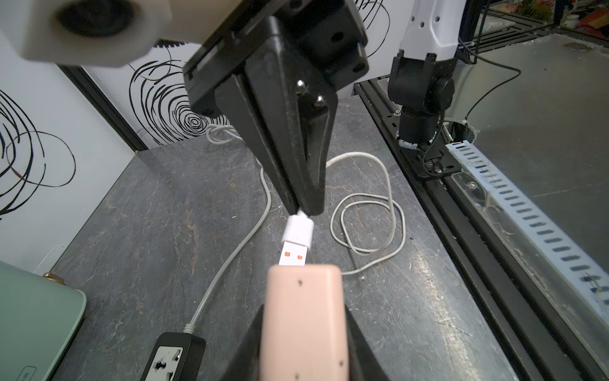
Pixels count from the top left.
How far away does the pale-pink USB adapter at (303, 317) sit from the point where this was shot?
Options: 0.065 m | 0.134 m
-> 0.065 m
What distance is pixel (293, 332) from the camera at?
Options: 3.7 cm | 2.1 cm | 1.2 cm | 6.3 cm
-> 6.3 cm
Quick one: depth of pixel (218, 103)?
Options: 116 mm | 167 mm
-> 116 mm
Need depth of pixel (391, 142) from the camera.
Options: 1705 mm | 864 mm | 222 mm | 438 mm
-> 438 mm
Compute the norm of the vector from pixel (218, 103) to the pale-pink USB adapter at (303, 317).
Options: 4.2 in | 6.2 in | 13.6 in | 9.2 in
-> 4.2 in
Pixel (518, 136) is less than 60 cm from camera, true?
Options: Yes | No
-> Yes
